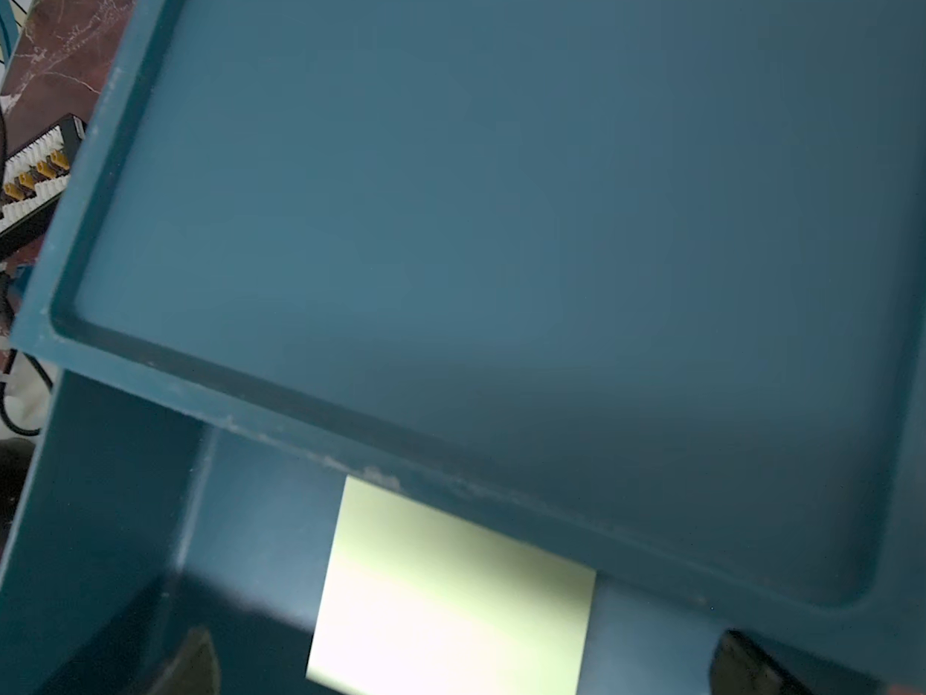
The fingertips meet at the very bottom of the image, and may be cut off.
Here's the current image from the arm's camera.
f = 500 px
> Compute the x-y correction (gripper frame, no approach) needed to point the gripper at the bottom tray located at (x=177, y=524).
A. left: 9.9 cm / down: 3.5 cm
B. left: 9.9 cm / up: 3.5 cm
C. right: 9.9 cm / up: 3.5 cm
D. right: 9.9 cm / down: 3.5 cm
A.
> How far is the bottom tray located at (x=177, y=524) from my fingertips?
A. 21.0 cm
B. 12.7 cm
B.
